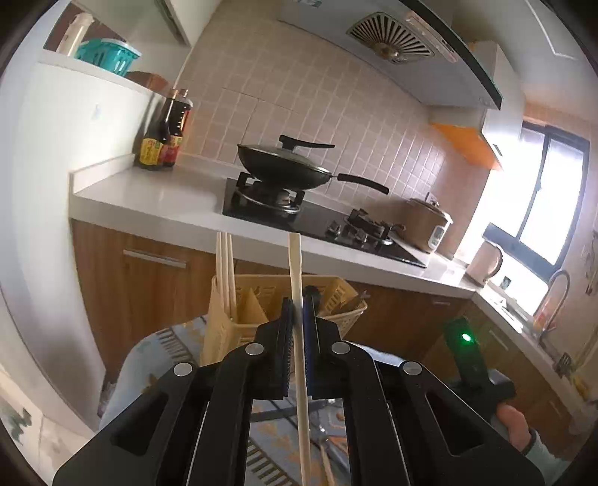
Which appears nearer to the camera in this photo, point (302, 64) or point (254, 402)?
point (254, 402)

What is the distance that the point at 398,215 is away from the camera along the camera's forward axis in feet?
4.113

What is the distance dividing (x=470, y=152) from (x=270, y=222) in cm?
135.2

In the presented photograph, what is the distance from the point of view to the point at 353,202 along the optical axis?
113.6 cm

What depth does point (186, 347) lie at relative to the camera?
0.282 metres

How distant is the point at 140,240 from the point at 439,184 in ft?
5.073

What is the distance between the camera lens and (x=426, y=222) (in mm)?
1046

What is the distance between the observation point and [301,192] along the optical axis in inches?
29.68

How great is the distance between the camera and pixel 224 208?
509 mm

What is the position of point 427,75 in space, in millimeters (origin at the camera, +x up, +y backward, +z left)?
(772, -693, -578)

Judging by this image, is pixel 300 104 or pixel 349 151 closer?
pixel 300 104

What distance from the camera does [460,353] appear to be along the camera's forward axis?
6.26 inches

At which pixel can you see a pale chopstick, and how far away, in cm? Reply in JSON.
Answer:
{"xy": [293, 261], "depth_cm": 13.8}

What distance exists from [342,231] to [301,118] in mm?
543

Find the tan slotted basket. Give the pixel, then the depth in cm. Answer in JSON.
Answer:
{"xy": [336, 295], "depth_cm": 30.9}

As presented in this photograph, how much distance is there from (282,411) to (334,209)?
0.952m

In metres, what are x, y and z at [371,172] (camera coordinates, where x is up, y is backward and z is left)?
(0.379, -1.085, -0.369)

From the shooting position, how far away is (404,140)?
1.042m

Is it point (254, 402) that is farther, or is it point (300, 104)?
point (300, 104)

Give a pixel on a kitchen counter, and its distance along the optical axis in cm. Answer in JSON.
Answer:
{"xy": [149, 194], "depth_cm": 42.2}

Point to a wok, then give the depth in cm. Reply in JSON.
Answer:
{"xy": [283, 164], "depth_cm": 57.4}
